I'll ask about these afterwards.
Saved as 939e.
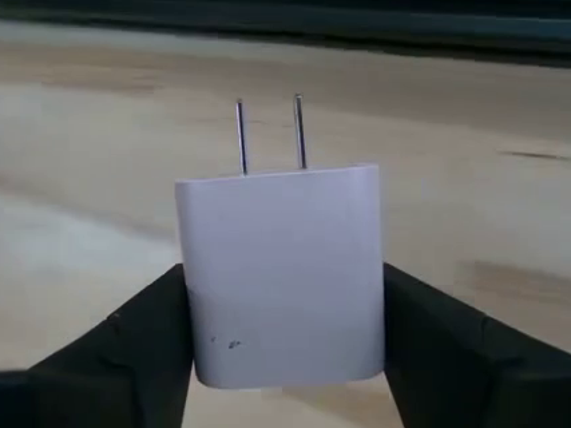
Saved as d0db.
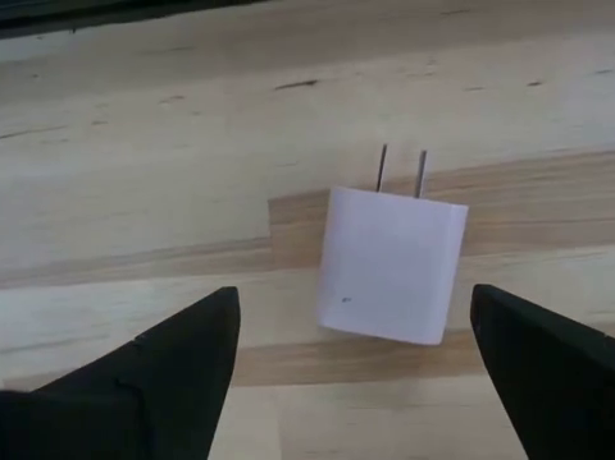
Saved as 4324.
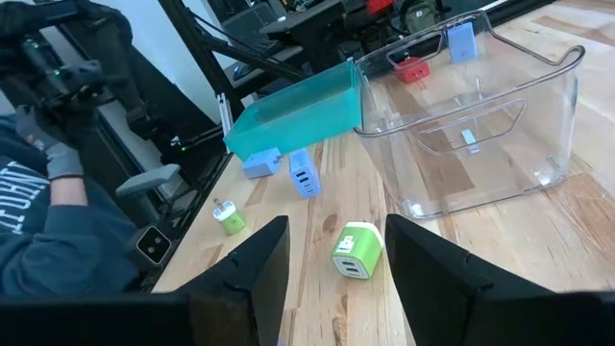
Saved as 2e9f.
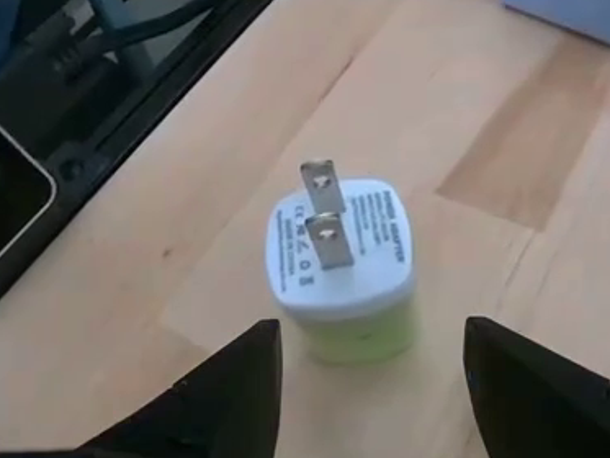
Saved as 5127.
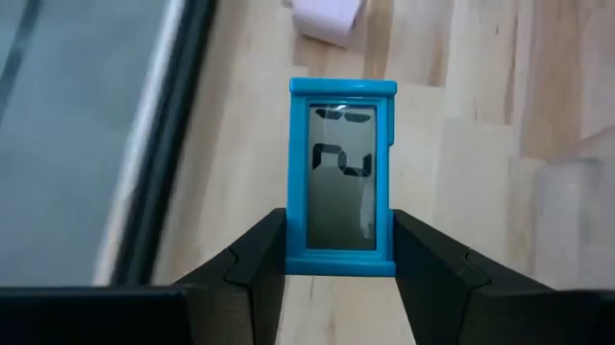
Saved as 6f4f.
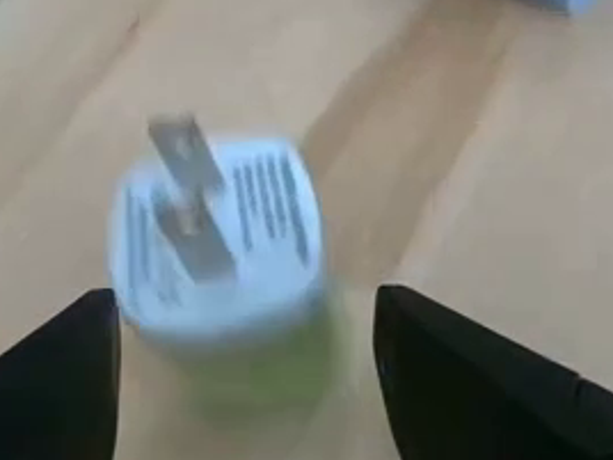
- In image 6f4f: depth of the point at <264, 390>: 0.13 m
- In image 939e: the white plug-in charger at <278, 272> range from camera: 0.08 m
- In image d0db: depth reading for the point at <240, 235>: 0.16 m
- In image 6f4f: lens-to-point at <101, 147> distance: 0.16 m
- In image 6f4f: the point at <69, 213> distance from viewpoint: 0.15 m
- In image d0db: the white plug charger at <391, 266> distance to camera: 0.12 m
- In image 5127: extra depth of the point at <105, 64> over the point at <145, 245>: 0.04 m
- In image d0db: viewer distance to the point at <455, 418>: 0.15 m
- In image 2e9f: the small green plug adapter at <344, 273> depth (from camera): 0.10 m
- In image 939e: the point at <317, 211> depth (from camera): 0.08 m
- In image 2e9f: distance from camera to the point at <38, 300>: 0.16 m
